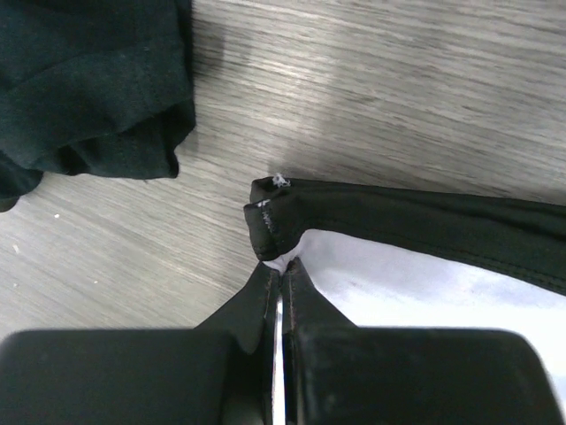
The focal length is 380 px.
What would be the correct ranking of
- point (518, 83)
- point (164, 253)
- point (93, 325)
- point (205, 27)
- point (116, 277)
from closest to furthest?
point (518, 83)
point (205, 27)
point (164, 253)
point (116, 277)
point (93, 325)

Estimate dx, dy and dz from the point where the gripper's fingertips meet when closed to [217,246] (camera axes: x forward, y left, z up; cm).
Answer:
(2.5, 2.8, 0.4)

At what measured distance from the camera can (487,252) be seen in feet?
0.385

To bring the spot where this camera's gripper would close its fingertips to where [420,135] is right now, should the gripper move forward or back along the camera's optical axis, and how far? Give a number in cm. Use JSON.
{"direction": "back", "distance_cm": 3.4}

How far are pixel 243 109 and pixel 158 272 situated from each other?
0.107 m

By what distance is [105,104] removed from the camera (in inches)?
4.66

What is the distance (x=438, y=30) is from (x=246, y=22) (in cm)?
5.9

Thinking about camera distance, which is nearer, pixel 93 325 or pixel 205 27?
pixel 205 27

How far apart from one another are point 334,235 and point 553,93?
77 mm

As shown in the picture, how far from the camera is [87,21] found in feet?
0.394

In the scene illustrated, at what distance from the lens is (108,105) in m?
0.119

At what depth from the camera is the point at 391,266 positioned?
136 mm

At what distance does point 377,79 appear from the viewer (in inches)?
4.48

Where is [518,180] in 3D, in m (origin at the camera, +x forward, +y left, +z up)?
(0.108, -0.068, 0.009)

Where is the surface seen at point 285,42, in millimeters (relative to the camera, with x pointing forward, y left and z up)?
(121, -1, 54)

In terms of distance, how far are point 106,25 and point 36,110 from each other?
1.38 inches

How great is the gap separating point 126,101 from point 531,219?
126 millimetres

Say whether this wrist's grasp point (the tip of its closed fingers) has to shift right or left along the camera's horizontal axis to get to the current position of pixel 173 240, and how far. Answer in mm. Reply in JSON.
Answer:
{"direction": "left", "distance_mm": 52}

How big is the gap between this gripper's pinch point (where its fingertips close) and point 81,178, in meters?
0.118

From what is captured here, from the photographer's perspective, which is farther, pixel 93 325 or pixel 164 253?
pixel 93 325

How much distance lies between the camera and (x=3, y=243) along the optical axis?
0.268 meters

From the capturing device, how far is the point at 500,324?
0.417 feet

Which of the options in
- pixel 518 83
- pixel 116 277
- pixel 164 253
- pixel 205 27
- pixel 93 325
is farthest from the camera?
pixel 93 325

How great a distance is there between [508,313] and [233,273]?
4.37 inches

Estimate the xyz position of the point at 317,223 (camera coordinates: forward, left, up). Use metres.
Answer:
(0.137, -0.013, -0.004)

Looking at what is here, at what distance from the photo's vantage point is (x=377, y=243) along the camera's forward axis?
134 mm
